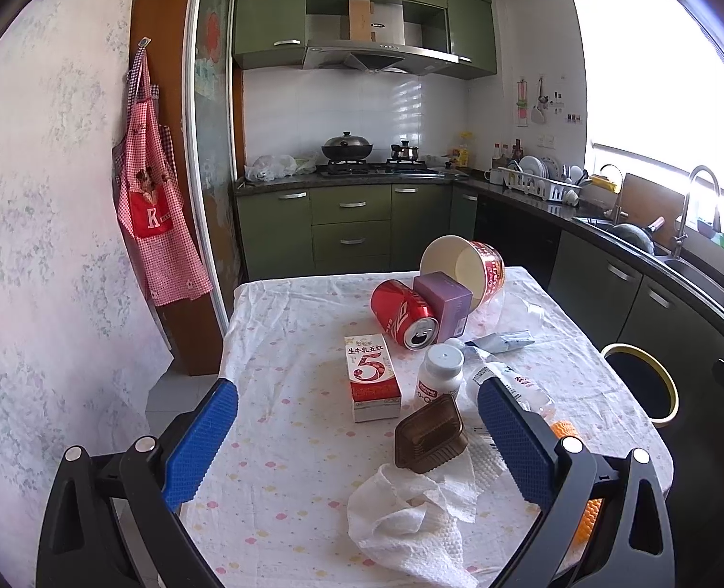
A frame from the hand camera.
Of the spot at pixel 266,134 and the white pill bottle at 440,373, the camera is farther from the spot at pixel 266,134.
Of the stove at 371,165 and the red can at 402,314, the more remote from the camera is the stove.
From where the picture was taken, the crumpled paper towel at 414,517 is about 18 cm away.
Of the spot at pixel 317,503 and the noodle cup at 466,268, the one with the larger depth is the noodle cup at 466,268.
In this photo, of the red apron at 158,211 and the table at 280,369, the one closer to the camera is the table.
